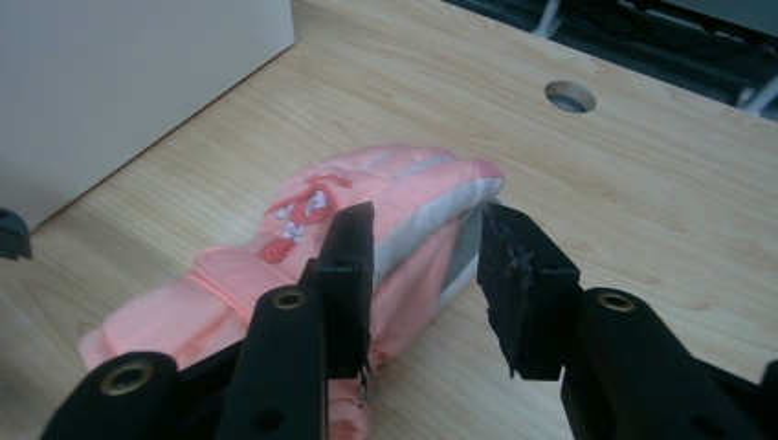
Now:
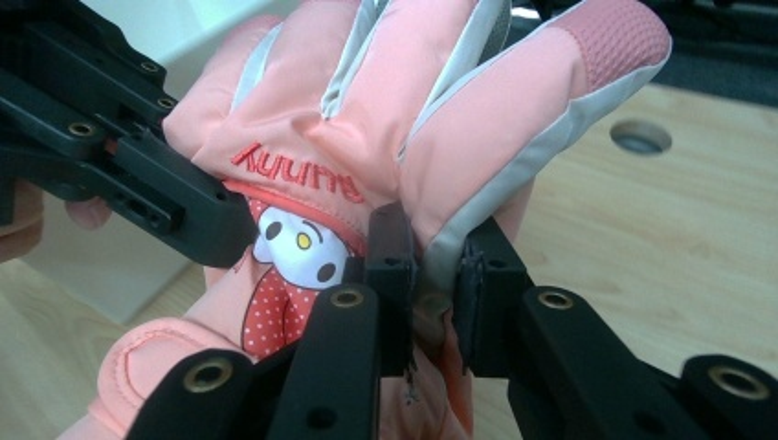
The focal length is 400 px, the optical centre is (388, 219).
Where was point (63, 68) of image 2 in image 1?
out of view
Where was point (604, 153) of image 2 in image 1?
[538, 106]
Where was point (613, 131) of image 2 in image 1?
[548, 88]
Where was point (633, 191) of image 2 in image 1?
[561, 142]
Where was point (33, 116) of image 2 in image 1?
out of view
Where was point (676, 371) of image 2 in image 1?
hidden
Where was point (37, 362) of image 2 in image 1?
out of view
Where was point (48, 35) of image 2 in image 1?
out of view
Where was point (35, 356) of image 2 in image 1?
out of view
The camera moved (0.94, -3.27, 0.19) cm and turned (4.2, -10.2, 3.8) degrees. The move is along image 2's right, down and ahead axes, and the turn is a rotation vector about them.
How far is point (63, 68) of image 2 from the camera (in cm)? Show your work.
In image 1: out of view, so can't triangulate
Depth by eye: about 12.5 cm
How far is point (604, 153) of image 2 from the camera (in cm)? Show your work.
In image 1: (538, 106)
Lens distortion: small
Without the rotation = (538, 106) rotated by (-4.2, 10.2, -3.8) degrees = (614, 116)
Parallax in y = 116 - 153 = -37 px
Pixels from centre = 116 - 219 = -103 px
Depth = (focal length * move down - pixels from centre * move ahead) / parallax = (400 * (-3.27) - (-103) * 0.19) / (-37) = (-1308 - (-19.57)) / (-37) = -1288.43 / (-37) = 34.8 cm
